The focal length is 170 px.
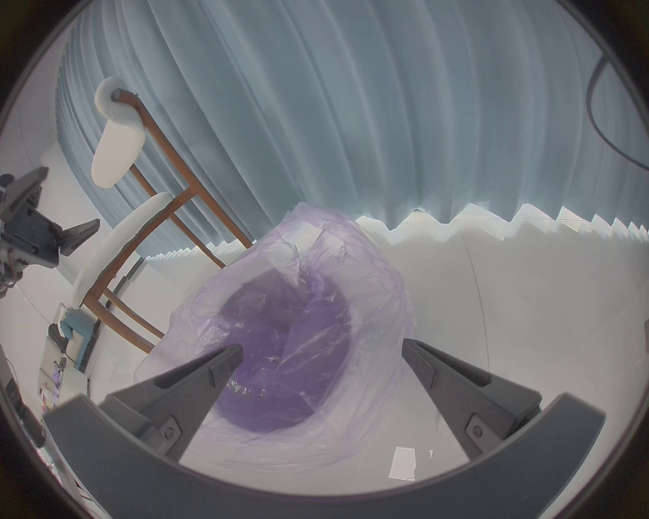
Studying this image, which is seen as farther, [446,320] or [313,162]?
[313,162]

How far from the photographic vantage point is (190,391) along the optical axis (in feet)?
0.148

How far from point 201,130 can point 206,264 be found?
727 mm

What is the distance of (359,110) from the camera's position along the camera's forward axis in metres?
0.314

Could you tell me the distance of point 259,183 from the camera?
21.06 inches

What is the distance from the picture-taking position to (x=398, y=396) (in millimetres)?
266

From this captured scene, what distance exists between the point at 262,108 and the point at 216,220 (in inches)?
22.57

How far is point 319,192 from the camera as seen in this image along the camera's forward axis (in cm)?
50.8

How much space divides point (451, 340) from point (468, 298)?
0.111 metres

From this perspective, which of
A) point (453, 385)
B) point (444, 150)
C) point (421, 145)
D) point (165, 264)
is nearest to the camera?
point (453, 385)

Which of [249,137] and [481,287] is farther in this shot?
[249,137]

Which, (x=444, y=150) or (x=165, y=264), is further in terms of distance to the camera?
(x=165, y=264)

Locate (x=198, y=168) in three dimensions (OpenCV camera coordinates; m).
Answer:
(-0.472, -0.348, 0.527)

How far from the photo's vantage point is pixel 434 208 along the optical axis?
17.98 inches

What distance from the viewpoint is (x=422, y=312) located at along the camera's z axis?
1.180 ft

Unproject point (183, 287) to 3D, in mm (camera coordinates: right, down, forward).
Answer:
(-845, 164, 871)

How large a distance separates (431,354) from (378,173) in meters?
0.437

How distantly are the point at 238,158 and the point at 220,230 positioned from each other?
0.489m

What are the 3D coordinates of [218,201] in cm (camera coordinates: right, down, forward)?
(-43.4, -24.0, 63.7)

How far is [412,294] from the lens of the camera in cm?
39.8

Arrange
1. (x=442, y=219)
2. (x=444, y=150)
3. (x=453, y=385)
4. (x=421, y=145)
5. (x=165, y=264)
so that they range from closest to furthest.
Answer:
1. (x=453, y=385)
2. (x=444, y=150)
3. (x=421, y=145)
4. (x=442, y=219)
5. (x=165, y=264)

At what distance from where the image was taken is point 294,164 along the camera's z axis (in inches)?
19.43

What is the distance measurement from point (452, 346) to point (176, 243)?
5.885ft
